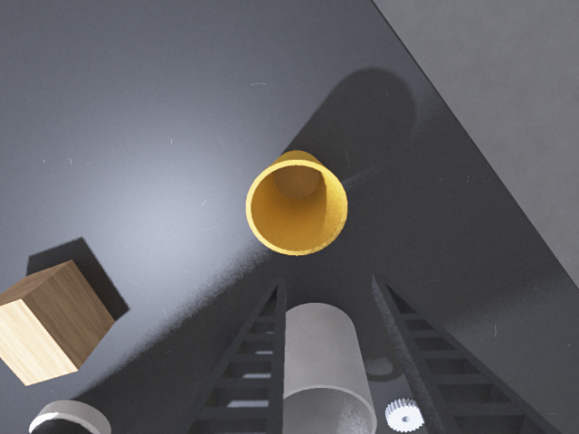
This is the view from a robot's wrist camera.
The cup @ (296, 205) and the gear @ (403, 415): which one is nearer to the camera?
the cup
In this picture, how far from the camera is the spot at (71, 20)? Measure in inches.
about 9.8 inches
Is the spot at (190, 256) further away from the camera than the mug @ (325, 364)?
yes
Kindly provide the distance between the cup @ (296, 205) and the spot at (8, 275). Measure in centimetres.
about 30.8 centimetres
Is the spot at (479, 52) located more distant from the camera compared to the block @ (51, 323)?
yes
